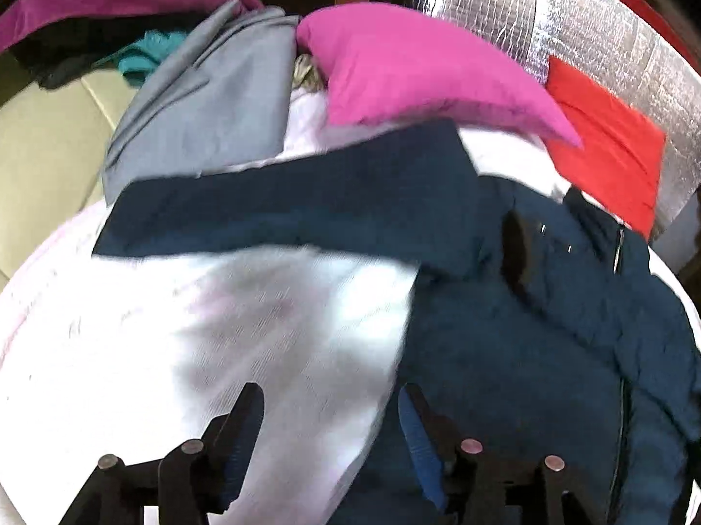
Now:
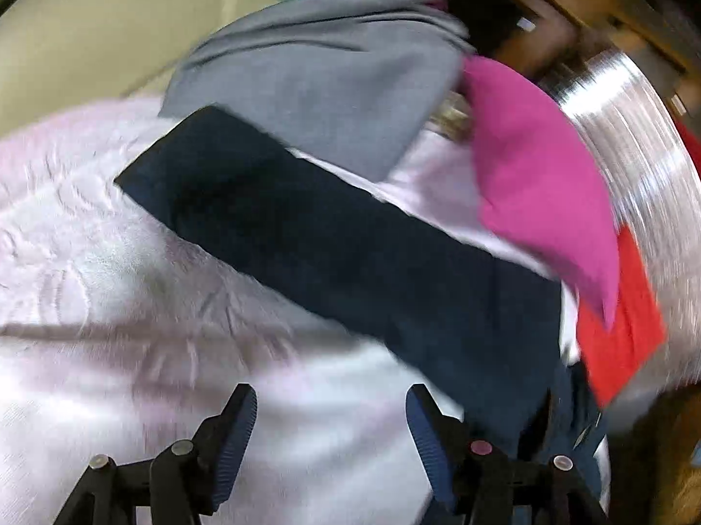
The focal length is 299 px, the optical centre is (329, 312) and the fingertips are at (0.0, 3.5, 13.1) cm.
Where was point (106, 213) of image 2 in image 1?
[95, 272]
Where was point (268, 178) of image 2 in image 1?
[173, 199]
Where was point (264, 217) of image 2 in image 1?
[183, 218]
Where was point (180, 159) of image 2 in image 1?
[121, 220]
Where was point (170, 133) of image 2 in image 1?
[113, 211]
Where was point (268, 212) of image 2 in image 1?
[182, 214]
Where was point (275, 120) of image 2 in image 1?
[174, 164]
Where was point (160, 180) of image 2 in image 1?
[116, 237]
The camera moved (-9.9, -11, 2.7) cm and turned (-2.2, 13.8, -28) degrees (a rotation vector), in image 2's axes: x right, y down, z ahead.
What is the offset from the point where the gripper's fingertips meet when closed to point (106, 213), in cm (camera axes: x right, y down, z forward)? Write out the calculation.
In image 1: (95, 272)
Lens distortion: too large to triangulate
Depth by eye ~ 15.1 cm
Right of the camera ~ -15.0 cm
Down from the camera ~ -6.7 cm
Offset = (right, down, depth) - fingertips = (-15.0, -6.7, 15.1) - (0.0, 3.5, 13.1) = (-15.0, -10.2, 2.0) cm
Would closing now pinch that exact spot? no
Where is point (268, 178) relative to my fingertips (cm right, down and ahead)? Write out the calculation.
In image 1: (173, 199)
Lens distortion: too large to triangulate
Depth by eye ~ 19.8 cm
Right of the camera ~ -4.4 cm
Down from the camera ~ -9.7 cm
Offset = (right, down, depth) - fingertips = (-4.4, -9.7, 19.8) - (0.0, 3.5, 13.1) = (-4.4, -13.2, 6.7) cm
Would closing now pinch that exact spot? no
